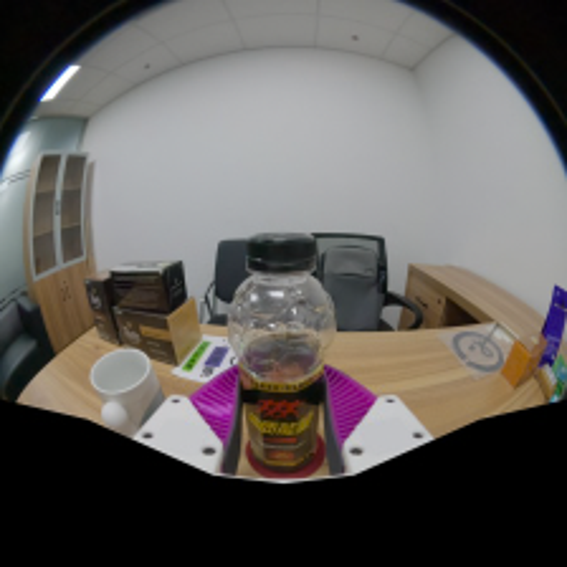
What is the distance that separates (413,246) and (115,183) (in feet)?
8.683

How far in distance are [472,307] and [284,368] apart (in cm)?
82.1

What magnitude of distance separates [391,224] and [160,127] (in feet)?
6.622

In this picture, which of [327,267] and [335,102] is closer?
[327,267]

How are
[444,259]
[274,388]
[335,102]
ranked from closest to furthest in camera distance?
[274,388]
[335,102]
[444,259]

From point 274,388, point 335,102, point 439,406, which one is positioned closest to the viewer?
point 274,388

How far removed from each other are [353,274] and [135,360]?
965 mm

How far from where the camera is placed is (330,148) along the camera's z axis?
129.3cm

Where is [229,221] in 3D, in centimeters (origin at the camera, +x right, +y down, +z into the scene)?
(-39.6, -43.1, 149.6)

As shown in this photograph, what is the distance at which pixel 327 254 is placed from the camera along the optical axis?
40.71 inches

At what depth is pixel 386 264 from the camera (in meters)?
1.087

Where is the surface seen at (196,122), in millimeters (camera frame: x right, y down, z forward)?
(-689, -1240, 1271)

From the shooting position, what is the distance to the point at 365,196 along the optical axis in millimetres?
1376

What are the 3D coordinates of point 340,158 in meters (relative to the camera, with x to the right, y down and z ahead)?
(0.380, -0.849, 1.310)

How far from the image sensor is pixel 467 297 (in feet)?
2.059

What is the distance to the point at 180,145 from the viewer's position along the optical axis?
1.334m

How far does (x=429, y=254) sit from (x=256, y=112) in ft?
5.512

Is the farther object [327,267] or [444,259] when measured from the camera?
[444,259]

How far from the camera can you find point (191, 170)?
139.6cm

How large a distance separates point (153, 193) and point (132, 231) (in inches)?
15.50

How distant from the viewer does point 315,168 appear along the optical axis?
134.7cm

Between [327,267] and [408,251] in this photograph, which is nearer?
[327,267]

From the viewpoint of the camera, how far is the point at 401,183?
1320 millimetres
